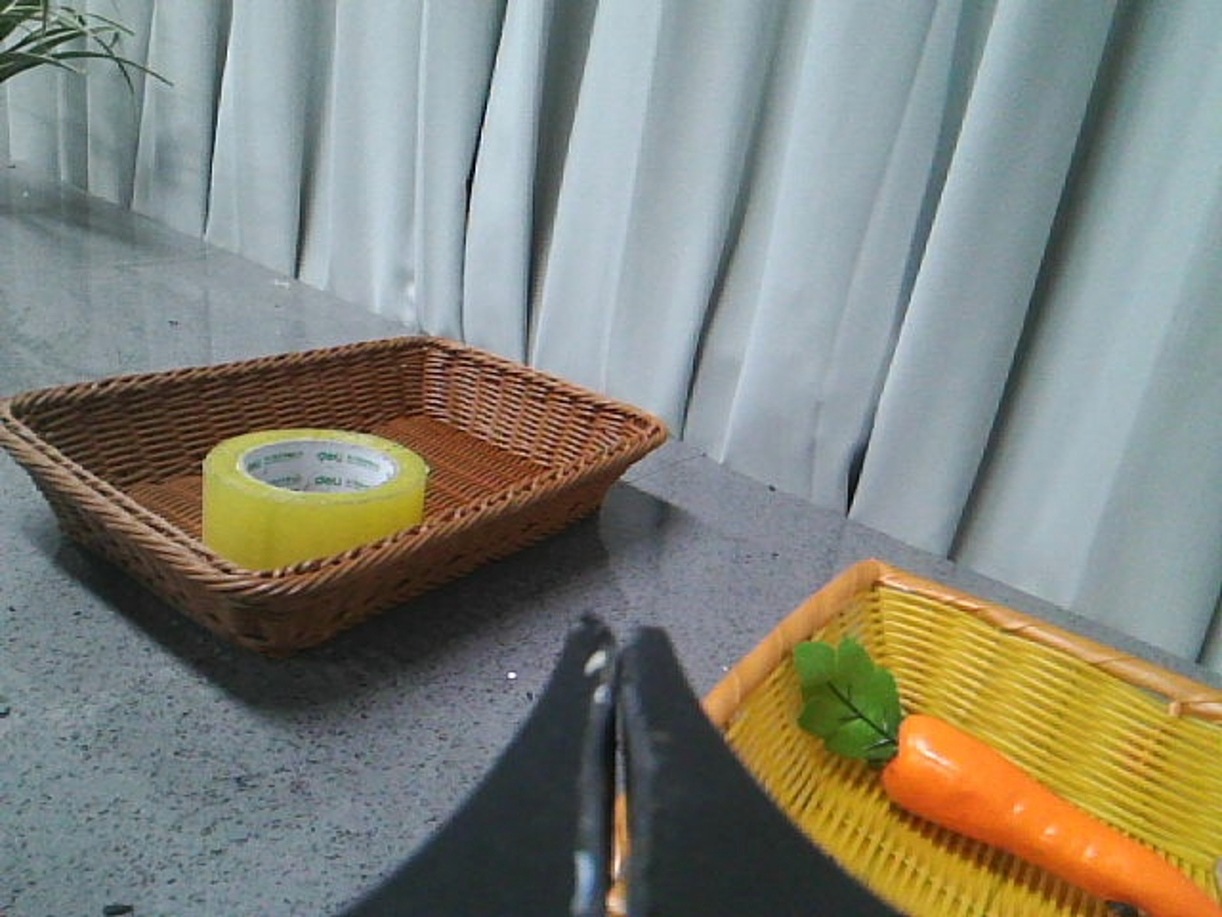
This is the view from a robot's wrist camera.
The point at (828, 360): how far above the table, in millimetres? It's 115 mm up.
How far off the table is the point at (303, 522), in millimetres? It's 59 mm up.
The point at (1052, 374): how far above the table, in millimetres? It's 144 mm up.
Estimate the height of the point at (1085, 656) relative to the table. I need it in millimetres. Its height is 64 mm.
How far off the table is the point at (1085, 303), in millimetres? It's 195 mm up.
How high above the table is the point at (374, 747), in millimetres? Its height is 0 mm.
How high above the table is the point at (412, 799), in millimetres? It's 0 mm up.
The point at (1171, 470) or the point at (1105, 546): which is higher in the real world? The point at (1171, 470) is higher.
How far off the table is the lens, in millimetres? The camera is at 277 mm.
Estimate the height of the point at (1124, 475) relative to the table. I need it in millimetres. It's 101 mm up.
